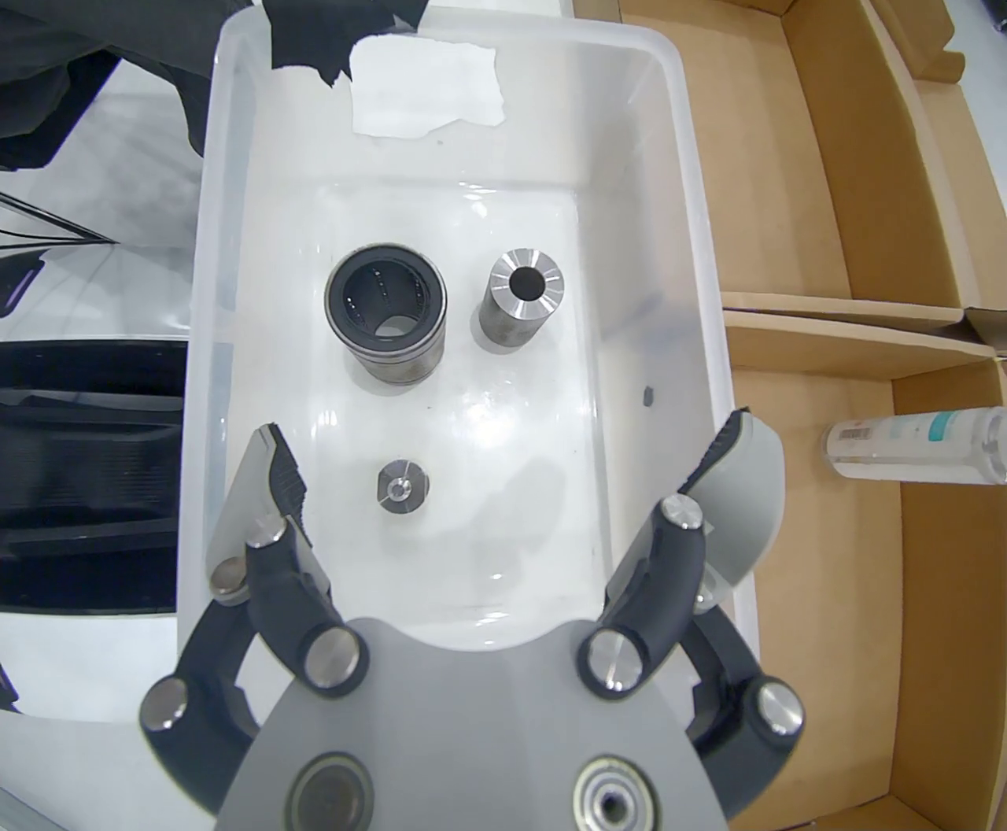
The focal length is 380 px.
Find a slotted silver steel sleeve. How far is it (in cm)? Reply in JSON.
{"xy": [522, 302], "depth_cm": 18.8}
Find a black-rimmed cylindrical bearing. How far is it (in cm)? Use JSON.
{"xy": [385, 315], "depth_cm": 22.1}
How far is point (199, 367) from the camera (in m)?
0.123
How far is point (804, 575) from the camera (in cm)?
23.4
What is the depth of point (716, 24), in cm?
29.0
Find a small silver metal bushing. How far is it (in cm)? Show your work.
Position in the image: (401, 489)
Edge pixels: (403, 459), (403, 514)
Span in pixels = 514 - 459 = 55 px
Actual span ≈ 2.5 cm
Depth = focal length * actual span / span in pixels = 380 * 2.5 / 55 = 17.3 cm
